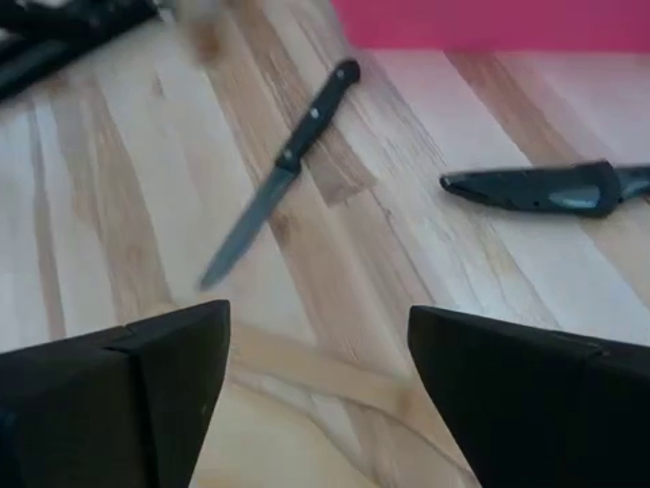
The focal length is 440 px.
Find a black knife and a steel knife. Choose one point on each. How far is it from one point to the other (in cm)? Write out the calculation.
Black knife: pixel (584, 189), depth ≈ 26.0 cm
Steel knife: pixel (278, 171), depth ≈ 33.9 cm
Gap in the image plane ≈ 18.5 cm
Depth gap = 33.9 − 26.0 = 7.9 cm
Total distance = √(gap in the image plane² + depth gap²) = √(18.5² + 7.9²) = 20.1 cm
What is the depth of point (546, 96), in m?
0.304
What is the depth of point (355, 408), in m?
0.264
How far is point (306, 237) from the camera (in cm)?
31.6
